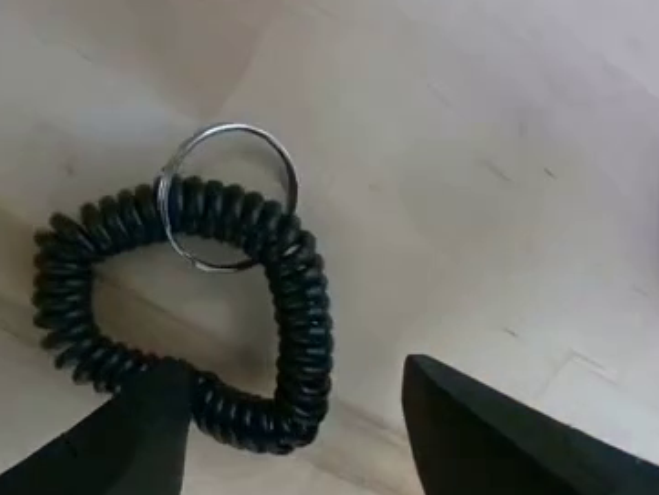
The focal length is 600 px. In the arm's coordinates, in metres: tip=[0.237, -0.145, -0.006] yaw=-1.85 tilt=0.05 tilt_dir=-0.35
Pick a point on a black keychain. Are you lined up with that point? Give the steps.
Black keychain: at (188, 318)
Where the gripper would land: (306, 384)
Gap right in the picture ≈ -0.022 m
Gap up in the picture ≈ 0.011 m
Picture right, in the arm's axes = (cos(yaw), sin(yaw)) = (cos(-1.85), sin(-1.85)) = (-0.276, -0.961)
Picture up, in the arm's axes = (-sin(yaw), cos(yaw)) = (0.961, -0.276)
Move = gap right × picture right + gap up × picture up = -0.022 × (-0.276, -0.961) + 0.011 × (0.961, -0.276) = (0.017, 0.018) m
New position = tip + move = (0.237, -0.145) + (0.017, 0.018) = (0.254, -0.127) m
Length of the move = √(0.017² + 0.018²) = 0.025 m
Lined up (within 0.02 m)? 0.025 ≥ 0.02, so no
